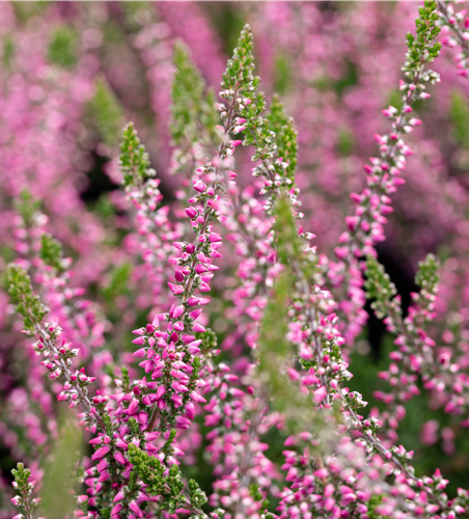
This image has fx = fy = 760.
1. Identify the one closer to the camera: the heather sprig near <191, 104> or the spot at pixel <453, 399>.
The heather sprig near <191, 104>
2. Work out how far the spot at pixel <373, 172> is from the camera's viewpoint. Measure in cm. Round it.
23 cm
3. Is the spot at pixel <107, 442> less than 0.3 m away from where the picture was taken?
Yes
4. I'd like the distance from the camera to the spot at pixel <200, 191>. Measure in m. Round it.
0.19 m
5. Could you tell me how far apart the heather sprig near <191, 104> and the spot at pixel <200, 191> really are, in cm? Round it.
2 cm
